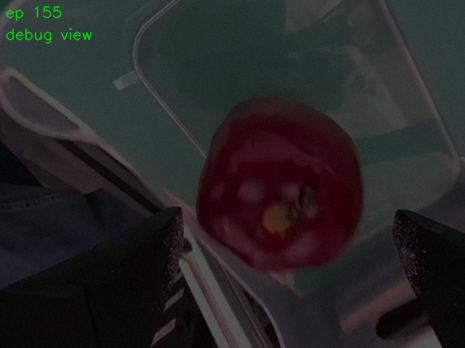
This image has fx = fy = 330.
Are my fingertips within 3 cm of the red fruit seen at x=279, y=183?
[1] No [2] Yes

[2]

